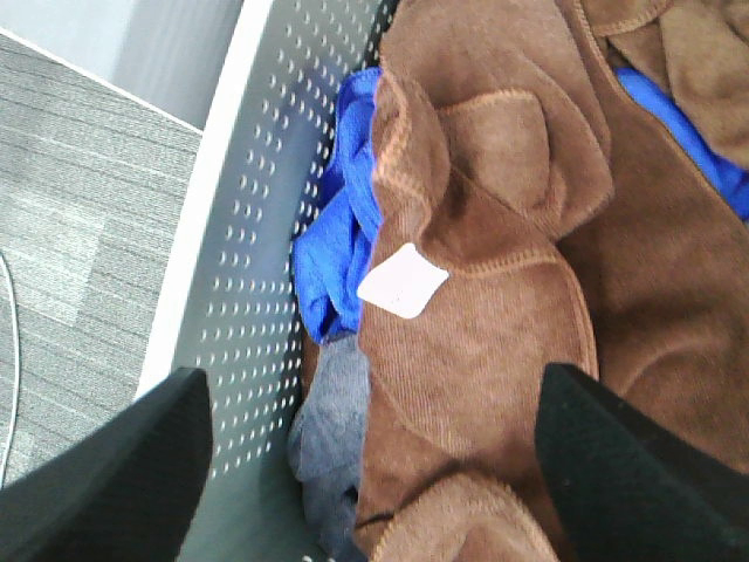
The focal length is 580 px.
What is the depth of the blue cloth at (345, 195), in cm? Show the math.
Actual size ~ 14.1 cm
Edge pixels: (314, 340), (374, 68)
Size in the image = sqrt((374 - 314)**2 + (340 - 68)**2) = 279 px
Distance from the camera = focal length * actual size / size in the image = 580 * 14.1 / 279 = 29.3 cm
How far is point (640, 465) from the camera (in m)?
0.082
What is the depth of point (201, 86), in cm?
42.8
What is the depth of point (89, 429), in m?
1.259
